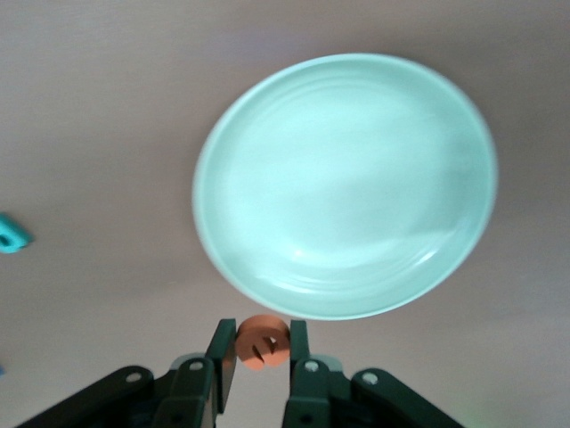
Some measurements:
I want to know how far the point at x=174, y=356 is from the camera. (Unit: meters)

0.349 meters

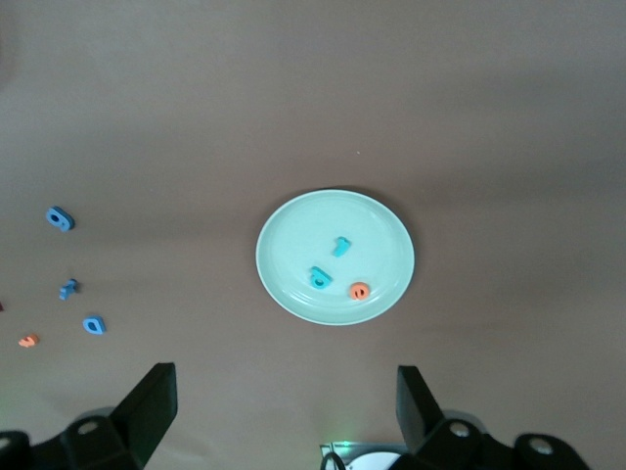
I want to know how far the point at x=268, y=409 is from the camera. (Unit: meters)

0.662 meters

